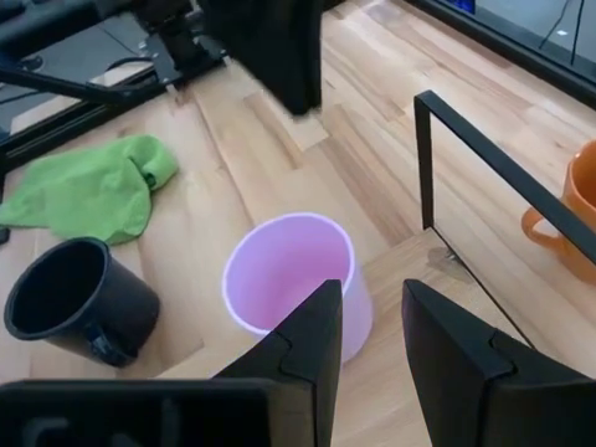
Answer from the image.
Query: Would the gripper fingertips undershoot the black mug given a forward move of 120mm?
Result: Yes
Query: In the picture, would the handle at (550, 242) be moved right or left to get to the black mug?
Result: Left
